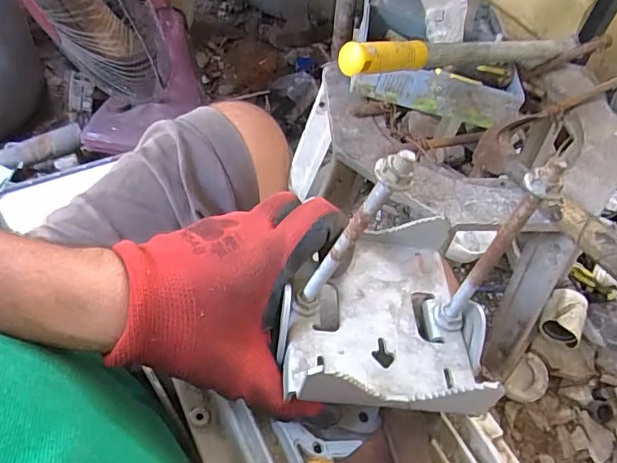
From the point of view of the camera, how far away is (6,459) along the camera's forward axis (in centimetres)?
16.4

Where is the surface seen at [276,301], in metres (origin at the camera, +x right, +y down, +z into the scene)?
(-0.018, 0.038, 0.267)

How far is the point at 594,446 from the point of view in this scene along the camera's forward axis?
30.64 inches

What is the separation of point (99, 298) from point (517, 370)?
758 millimetres

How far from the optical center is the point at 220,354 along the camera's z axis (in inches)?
9.66

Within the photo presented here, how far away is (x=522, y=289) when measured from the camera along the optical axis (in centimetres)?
68.3

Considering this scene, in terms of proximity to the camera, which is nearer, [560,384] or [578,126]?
[578,126]

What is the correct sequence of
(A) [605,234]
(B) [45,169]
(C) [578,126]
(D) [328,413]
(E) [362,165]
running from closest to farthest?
1. (D) [328,413]
2. (A) [605,234]
3. (E) [362,165]
4. (C) [578,126]
5. (B) [45,169]

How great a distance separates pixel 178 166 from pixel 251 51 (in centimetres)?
106.5

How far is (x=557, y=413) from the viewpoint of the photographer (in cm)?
80.2

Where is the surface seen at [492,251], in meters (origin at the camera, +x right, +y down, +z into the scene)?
(0.093, 0.010, 0.253)

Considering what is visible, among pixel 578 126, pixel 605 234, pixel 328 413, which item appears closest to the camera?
pixel 328 413

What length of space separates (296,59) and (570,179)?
0.86 metres

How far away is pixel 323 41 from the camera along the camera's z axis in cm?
132.5

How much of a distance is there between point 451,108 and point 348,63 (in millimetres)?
245

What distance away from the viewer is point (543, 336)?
0.86 m

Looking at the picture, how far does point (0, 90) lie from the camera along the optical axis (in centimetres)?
103.5

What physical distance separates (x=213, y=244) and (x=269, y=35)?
4.088ft

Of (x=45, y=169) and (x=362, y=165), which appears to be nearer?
(x=362, y=165)

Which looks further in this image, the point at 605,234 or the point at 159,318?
the point at 605,234

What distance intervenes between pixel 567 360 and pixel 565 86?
17.62 inches

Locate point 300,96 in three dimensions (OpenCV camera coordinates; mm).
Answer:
(-20, -317, 1147)

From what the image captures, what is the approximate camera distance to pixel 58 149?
3.119 ft
